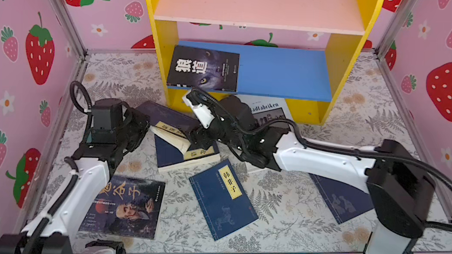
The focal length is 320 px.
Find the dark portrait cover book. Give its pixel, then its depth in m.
(130, 207), 0.849 m
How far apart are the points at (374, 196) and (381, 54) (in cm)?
94.9
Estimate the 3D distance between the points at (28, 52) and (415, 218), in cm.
101.6
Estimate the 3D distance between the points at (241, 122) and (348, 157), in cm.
20.1
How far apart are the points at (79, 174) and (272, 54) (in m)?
0.68
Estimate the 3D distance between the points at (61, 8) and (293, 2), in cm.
79.0
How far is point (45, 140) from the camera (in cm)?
104.2
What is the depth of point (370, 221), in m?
0.84
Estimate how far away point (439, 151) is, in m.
0.96
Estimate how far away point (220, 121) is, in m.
0.65
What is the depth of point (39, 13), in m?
1.00
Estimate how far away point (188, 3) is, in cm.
78.4
